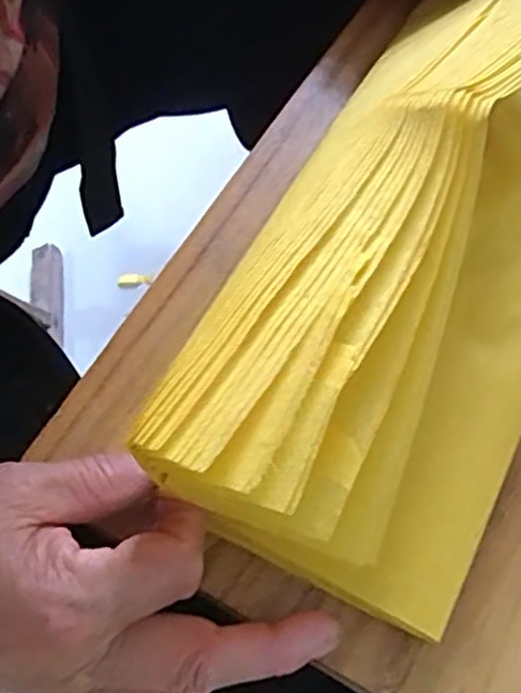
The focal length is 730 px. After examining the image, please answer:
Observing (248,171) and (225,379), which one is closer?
(225,379)

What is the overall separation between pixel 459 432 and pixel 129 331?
0.14 meters

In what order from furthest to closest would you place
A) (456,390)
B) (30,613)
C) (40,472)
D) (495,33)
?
(495,33)
(456,390)
(40,472)
(30,613)

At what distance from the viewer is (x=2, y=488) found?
0.23 meters

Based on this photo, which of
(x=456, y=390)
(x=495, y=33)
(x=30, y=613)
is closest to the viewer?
(x=30, y=613)

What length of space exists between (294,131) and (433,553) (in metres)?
0.21

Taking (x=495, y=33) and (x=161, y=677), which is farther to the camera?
(x=495, y=33)

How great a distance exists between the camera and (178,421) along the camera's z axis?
0.695 feet

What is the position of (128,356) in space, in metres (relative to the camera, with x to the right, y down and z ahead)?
(-0.054, 0.004, 0.294)

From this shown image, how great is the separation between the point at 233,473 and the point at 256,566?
0.07m

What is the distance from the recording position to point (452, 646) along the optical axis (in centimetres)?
25.0

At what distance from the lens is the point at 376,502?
0.770ft

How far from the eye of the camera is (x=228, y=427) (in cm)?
20.7

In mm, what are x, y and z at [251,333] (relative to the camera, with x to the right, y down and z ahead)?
(-3, -4, 227)

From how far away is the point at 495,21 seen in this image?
321 millimetres

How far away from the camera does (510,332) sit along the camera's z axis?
287mm

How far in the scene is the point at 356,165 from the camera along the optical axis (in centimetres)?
26.7

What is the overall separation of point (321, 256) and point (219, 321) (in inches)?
1.63

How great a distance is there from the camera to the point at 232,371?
0.22m

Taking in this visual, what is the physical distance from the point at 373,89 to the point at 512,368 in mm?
136

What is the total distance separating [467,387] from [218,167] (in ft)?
1.87

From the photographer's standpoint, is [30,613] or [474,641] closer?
[30,613]

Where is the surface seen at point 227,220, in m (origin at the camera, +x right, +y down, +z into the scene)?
(-0.014, -0.056, 0.323)
